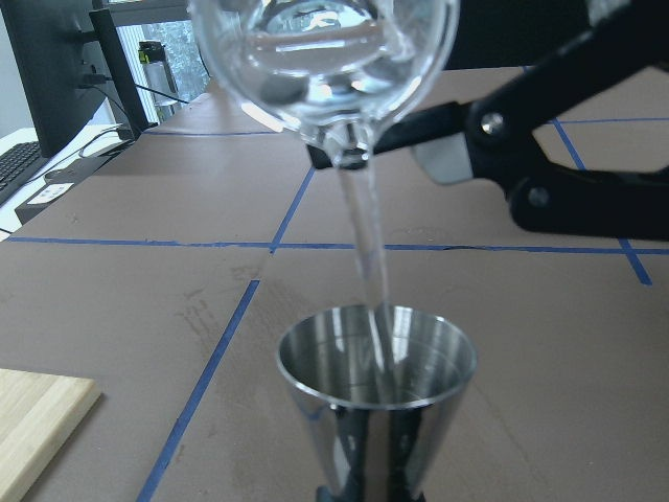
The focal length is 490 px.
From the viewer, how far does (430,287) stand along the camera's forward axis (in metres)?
0.501

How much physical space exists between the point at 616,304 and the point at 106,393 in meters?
0.467

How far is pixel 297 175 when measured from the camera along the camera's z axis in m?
0.768

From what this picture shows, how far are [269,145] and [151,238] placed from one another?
328 millimetres

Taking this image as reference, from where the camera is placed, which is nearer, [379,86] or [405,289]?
[379,86]

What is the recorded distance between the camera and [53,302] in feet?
1.788

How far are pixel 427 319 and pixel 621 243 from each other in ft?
1.337

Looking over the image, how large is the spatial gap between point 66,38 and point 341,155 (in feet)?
3.374

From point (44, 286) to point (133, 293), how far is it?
0.401 feet

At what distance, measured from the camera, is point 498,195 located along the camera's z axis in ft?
2.131

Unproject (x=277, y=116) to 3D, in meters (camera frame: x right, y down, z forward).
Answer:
(-0.015, -0.035, 0.125)

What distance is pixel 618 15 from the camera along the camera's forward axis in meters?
0.103

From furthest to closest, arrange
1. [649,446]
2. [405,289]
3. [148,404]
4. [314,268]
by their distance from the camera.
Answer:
1. [314,268]
2. [405,289]
3. [148,404]
4. [649,446]

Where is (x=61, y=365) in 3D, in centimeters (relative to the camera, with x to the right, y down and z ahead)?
(-25.8, 10.5, 45.8)

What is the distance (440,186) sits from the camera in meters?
0.684

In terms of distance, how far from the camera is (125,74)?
104.1 centimetres

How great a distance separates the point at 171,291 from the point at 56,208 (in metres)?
0.345

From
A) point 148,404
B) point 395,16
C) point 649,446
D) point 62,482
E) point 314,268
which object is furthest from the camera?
point 314,268

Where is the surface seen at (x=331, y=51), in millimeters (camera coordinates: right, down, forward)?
(-1, -50, 120)

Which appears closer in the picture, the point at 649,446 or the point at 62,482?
the point at 649,446

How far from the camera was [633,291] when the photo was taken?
463 mm

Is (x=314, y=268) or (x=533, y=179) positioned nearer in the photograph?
(x=533, y=179)

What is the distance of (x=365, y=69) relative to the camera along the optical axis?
0.393 ft
